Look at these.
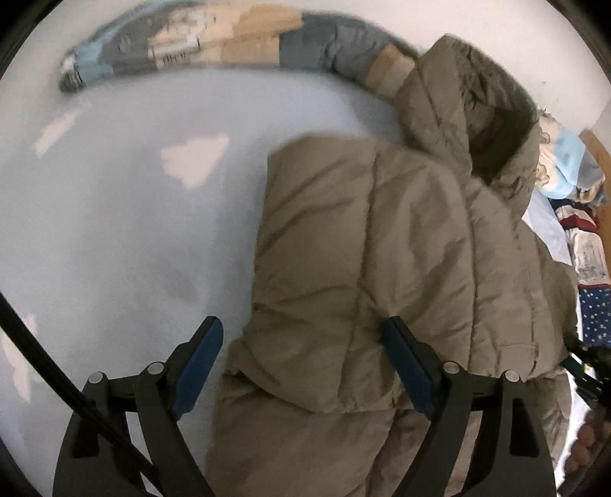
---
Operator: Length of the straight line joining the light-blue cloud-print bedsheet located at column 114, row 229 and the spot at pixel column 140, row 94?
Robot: 28.8 centimeters
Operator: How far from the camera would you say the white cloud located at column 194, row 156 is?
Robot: 20.7 centimeters
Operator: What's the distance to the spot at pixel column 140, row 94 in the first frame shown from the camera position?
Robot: 25.3 centimeters
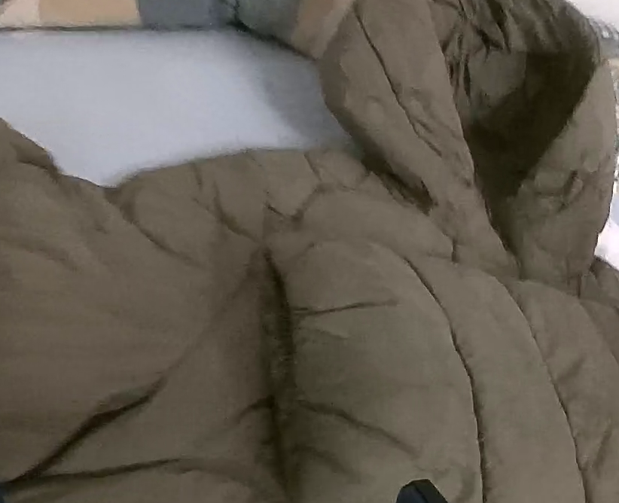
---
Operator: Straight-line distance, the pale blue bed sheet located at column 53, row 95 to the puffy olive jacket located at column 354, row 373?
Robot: 34.2 centimeters
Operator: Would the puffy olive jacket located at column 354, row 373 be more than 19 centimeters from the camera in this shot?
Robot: no
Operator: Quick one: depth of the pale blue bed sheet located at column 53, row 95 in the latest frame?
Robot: 33.2 centimeters
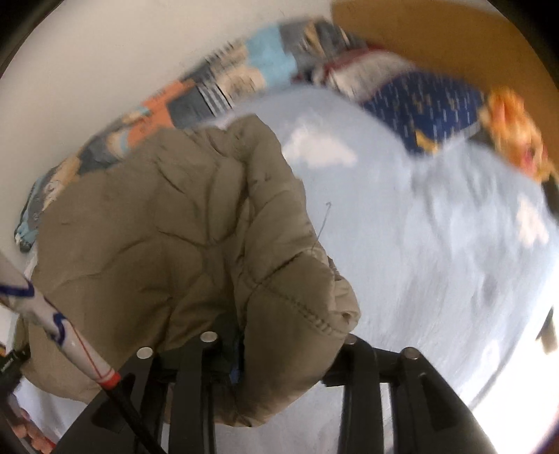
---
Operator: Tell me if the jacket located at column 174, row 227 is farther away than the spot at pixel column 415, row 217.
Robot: no
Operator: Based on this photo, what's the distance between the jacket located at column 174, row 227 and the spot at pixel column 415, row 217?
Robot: 24.5 centimeters
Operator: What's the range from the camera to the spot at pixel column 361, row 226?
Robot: 21.8 centimeters
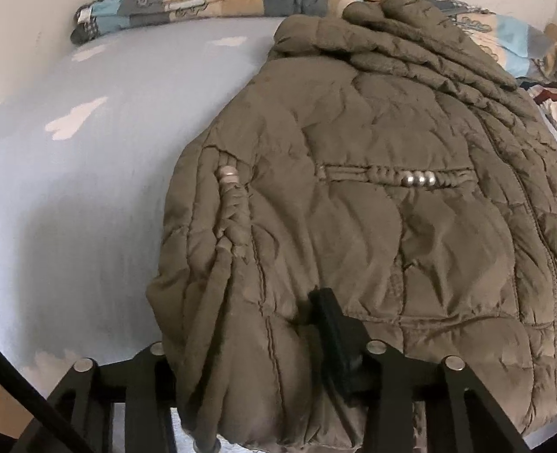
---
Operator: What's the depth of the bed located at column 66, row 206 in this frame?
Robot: 16.5 centimeters
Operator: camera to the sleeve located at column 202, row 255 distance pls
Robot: 9.7 centimeters
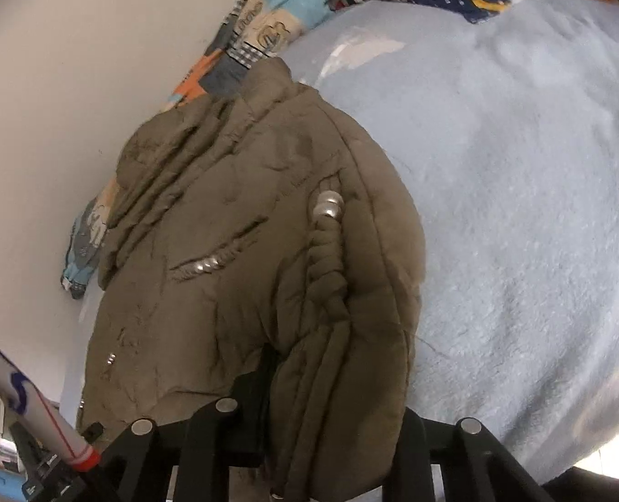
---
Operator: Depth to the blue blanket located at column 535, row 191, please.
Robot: 10.5 centimeters
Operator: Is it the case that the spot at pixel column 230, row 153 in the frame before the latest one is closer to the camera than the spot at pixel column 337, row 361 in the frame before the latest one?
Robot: no
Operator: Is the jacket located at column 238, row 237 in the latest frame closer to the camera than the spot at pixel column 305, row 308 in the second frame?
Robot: no
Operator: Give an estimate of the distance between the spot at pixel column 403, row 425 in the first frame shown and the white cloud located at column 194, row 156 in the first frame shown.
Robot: 28.5 centimeters
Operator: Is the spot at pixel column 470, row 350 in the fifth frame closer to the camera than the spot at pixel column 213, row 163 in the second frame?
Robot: yes
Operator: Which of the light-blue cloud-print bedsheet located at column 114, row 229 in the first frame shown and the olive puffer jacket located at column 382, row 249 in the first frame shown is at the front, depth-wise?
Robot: the olive puffer jacket
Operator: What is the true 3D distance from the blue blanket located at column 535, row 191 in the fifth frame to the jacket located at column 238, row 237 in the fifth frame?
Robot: 18.0 centimeters
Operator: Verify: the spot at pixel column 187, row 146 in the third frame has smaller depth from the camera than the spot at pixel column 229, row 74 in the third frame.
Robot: yes
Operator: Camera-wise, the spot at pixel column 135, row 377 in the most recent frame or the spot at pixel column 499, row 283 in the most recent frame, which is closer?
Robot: the spot at pixel column 499, row 283 in the most recent frame
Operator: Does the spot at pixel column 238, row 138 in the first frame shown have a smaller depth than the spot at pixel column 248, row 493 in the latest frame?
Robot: no
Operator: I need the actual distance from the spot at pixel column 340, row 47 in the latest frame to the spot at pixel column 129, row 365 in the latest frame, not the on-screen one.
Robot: 50.3 centimeters
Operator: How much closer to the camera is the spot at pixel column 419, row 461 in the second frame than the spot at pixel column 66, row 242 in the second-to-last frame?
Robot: 2.0 centimeters
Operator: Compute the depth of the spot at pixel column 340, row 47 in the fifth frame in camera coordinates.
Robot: 34.8 centimeters
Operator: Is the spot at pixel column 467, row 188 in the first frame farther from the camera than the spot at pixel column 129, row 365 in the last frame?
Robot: no
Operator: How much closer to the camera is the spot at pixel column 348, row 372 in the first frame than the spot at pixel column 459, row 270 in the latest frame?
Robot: 2.4 centimeters
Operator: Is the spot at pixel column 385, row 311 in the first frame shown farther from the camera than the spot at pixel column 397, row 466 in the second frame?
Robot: no
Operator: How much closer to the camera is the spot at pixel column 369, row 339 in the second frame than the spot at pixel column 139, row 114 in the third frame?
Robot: 37.3 centimeters
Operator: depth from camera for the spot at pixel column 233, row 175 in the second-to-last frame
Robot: 12.9 centimeters
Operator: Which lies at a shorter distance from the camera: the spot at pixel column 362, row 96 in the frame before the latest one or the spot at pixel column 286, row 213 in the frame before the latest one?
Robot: the spot at pixel column 286, row 213 in the frame before the latest one
